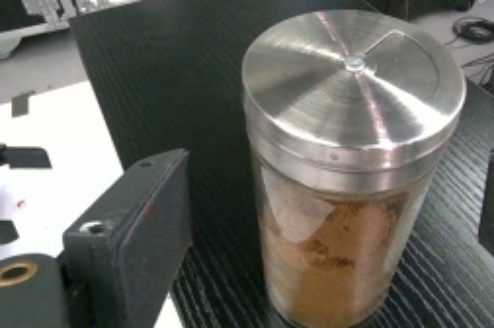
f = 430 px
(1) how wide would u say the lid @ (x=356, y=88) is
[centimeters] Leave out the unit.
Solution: 4.5
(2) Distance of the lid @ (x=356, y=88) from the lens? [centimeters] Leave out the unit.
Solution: 8.9
